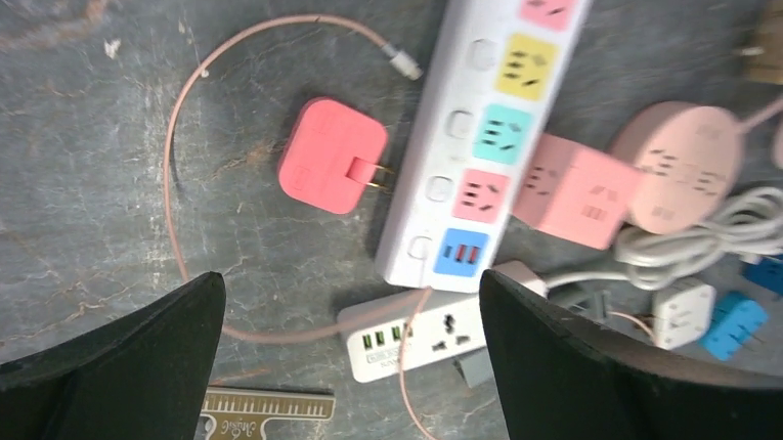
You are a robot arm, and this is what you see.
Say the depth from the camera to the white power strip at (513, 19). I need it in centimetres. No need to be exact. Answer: 26 cm
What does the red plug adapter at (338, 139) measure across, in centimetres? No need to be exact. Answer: 6 cm
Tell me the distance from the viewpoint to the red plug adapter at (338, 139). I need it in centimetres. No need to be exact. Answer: 27 cm
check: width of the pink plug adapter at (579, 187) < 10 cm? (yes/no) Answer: yes
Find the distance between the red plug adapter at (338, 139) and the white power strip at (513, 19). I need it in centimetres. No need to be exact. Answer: 12 cm
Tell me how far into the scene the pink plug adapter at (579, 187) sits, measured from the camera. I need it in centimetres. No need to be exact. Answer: 28 cm
